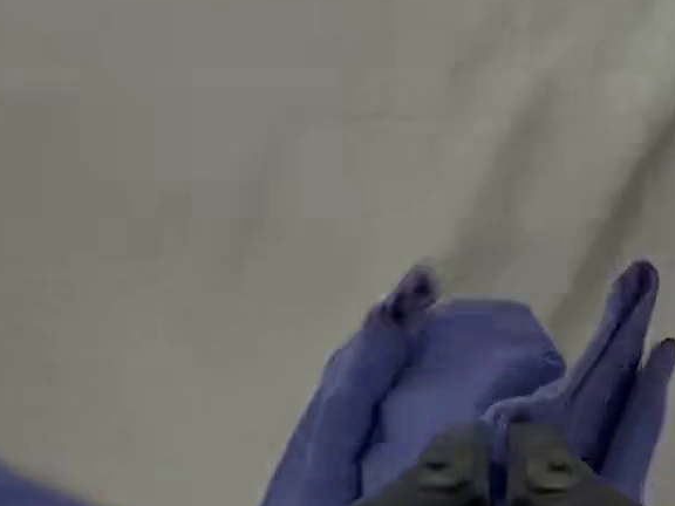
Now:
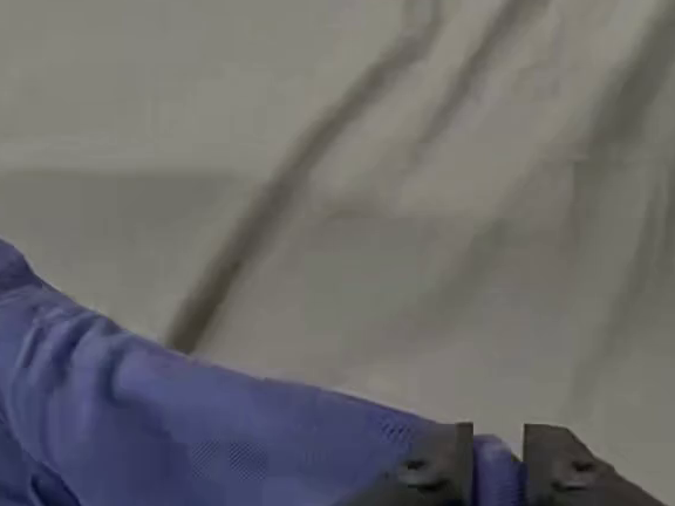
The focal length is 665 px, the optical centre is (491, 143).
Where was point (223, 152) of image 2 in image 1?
[210, 475]
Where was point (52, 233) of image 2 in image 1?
out of view
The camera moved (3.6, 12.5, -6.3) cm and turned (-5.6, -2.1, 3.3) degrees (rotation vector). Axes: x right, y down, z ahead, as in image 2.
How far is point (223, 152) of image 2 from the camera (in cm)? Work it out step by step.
In image 1: (210, 475)
Lens distortion: too large to triangulate
Estimated depth ≈ 34.0 cm
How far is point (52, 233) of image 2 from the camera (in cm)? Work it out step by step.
In image 1: out of view, so can't triangulate
Estimated depth ≈ 32.3 cm
